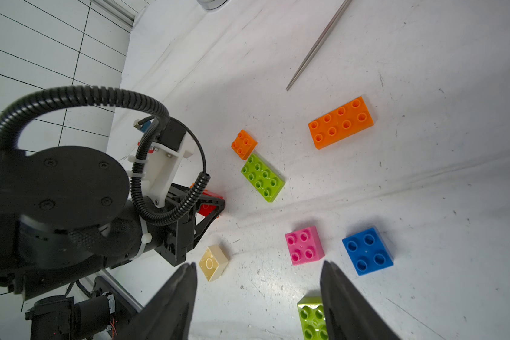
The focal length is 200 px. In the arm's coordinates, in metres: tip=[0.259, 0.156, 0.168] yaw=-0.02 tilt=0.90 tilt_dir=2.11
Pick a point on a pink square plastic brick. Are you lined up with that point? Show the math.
Pink square plastic brick: at (305, 248)
Going straight down, the gripper lands at: (340, 243)
Error right in the image ~ -0.031 m
Error up in the image ~ -0.005 m
Image right, in the arm's axes = (cos(yaw), sin(yaw)) = (cos(-0.02), sin(-0.02)) = (1.000, -0.020)
Image up, in the arm's axes = (-sin(yaw), cos(yaw)) = (0.020, 1.000)
Move = error right * image right + error up * image up = -0.031 * (1.000, -0.020) + (-0.005) * (0.020, 1.000) = (-0.031, -0.004) m
New position = tip + move = (0.259, 0.156) + (-0.031, -0.004) = (0.228, 0.152) m
Distance to move = sqrt((-0.031)**2 + (-0.004)**2) = 0.031 m
Lined up (within 0.02 m)? 0.031 >= 0.02, so no
